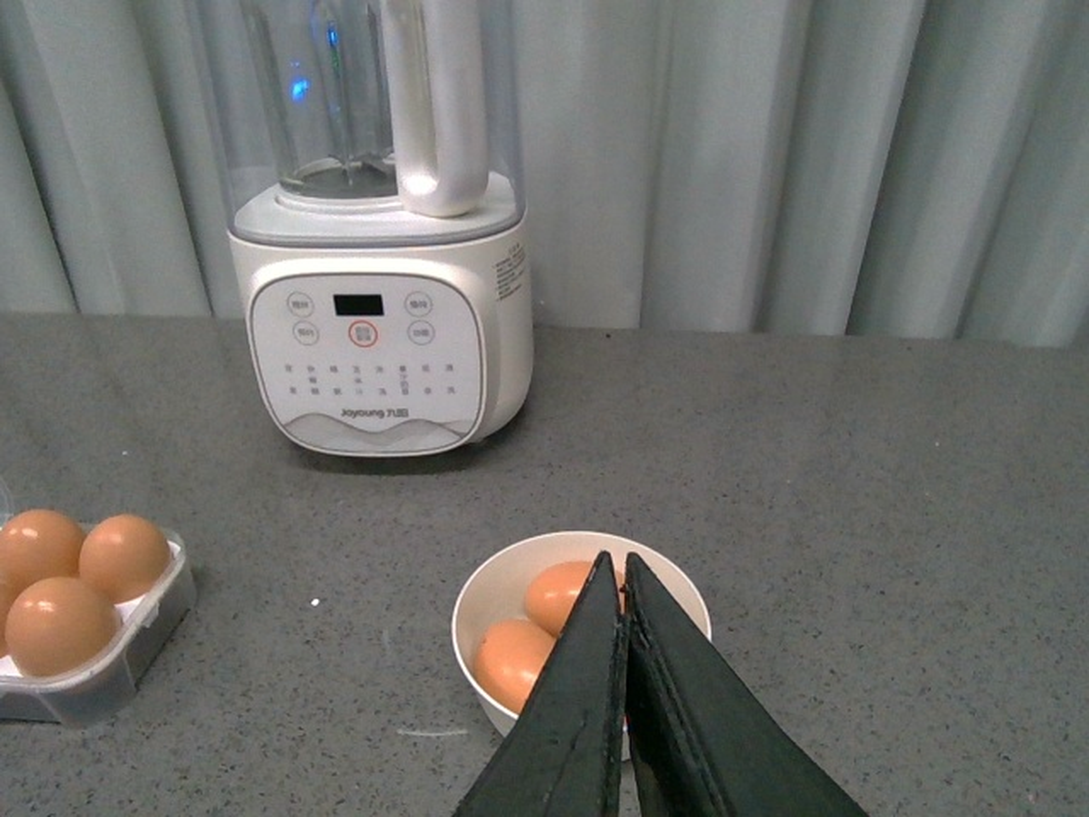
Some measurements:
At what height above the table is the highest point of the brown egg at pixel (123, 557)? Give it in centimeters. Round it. 6 cm
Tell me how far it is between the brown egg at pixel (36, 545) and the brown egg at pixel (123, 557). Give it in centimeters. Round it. 5 cm
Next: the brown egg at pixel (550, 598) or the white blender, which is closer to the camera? the brown egg
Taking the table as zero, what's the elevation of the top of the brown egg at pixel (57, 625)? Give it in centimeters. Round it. 6 cm
